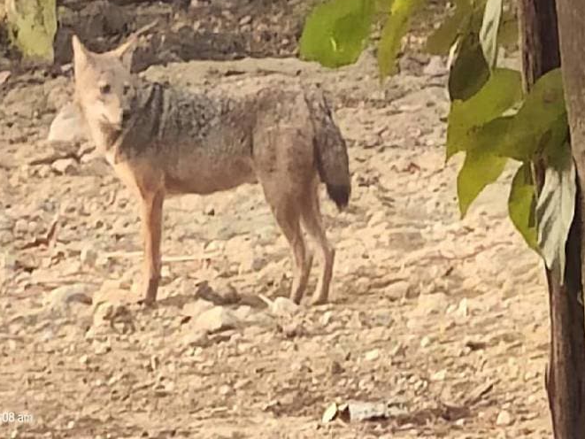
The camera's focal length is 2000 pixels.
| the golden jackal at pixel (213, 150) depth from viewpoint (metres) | 4.093 |
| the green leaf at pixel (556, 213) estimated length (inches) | 5.5 |
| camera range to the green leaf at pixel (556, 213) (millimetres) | 2282 |
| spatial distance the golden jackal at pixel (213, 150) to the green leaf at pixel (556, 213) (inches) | 73.4 |
